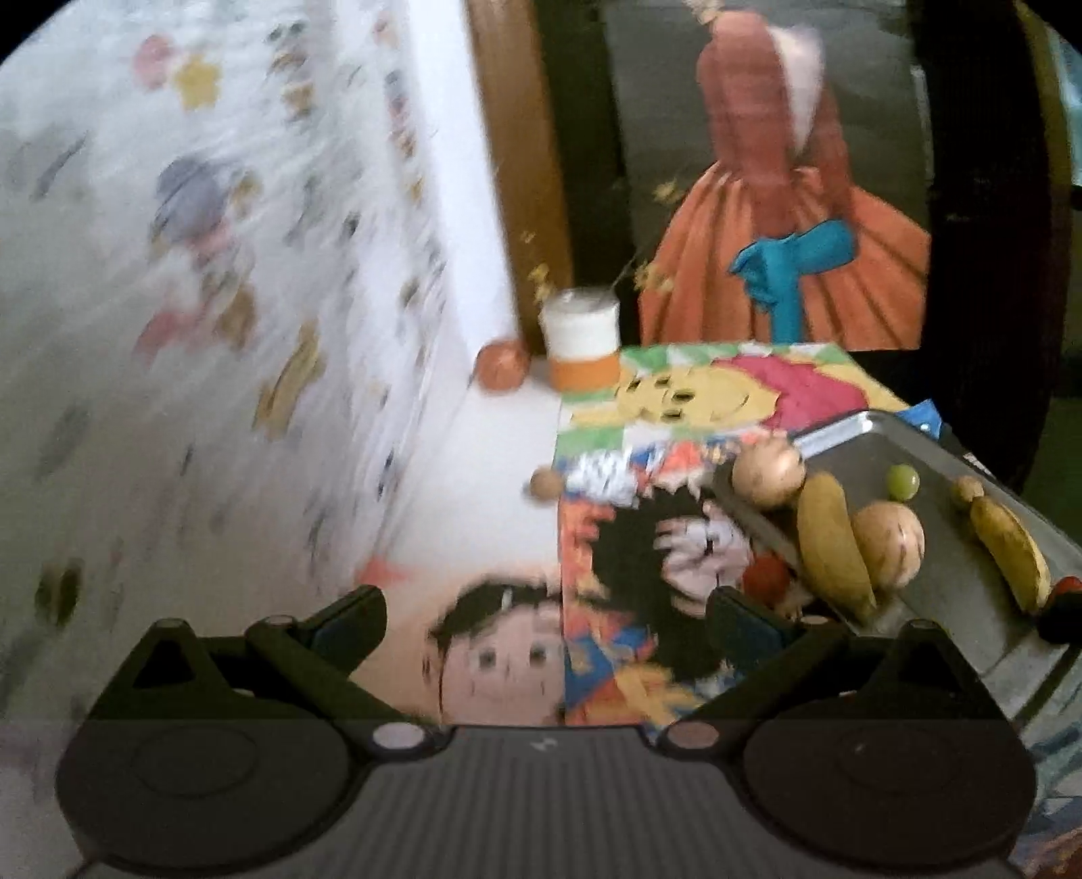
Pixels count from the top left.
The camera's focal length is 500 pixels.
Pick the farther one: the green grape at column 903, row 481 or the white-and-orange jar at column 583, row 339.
the white-and-orange jar

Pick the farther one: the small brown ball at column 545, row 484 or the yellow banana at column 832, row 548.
the small brown ball

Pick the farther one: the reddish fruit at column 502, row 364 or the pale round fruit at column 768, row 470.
the reddish fruit

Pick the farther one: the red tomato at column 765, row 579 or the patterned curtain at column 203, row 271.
the red tomato

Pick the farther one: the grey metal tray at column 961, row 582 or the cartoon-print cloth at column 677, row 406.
the cartoon-print cloth

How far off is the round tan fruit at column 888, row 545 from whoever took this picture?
0.231 metres

